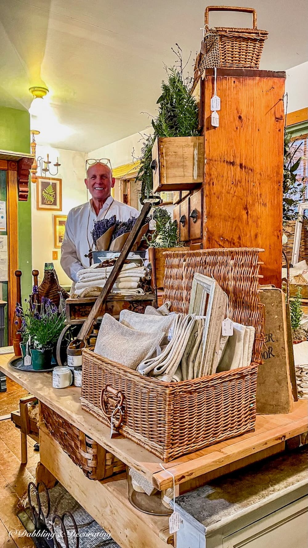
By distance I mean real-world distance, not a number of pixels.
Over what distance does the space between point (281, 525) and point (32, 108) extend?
400 cm

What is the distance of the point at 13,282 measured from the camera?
14.4 ft

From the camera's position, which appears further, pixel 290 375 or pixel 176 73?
pixel 176 73

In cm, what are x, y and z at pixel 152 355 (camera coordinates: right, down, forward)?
(0, 23, 117)

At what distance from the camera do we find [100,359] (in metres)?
1.19

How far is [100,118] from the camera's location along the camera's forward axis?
14.6 feet

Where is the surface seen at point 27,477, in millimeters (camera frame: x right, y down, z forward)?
(-670, 1075, 2207)

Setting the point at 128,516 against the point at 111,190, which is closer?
the point at 128,516

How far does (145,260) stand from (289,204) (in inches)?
28.7

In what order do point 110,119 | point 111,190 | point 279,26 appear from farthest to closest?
point 111,190 → point 110,119 → point 279,26

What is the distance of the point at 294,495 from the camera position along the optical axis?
1.22 m

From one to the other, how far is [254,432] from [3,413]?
96.1 inches

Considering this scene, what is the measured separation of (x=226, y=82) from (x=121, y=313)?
864 millimetres

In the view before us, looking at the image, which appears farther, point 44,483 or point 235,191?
point 44,483

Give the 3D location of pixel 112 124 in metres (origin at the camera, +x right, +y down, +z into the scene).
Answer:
(-0.46, -1.66, 4.66)

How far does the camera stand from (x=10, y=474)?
224cm

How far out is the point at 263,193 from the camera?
1467mm

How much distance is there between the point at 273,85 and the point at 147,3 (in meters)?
1.35

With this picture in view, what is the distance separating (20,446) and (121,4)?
265 cm

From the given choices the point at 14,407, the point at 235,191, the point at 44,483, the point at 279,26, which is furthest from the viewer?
the point at 14,407

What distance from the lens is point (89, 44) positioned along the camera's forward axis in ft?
9.36

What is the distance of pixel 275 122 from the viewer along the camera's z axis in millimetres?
1453

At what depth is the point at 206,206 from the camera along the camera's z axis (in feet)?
4.70
